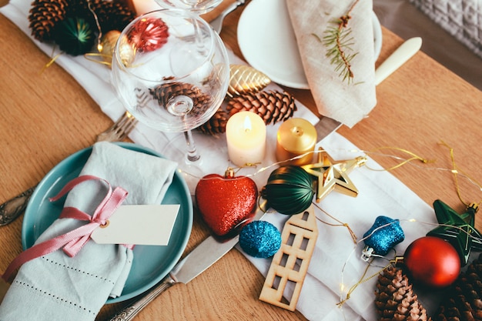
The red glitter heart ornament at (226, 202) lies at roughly 709mm from the camera.
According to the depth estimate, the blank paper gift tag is 684mm from the camera.
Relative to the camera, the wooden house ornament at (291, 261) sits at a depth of 696mm.
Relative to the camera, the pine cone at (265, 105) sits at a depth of 774mm.
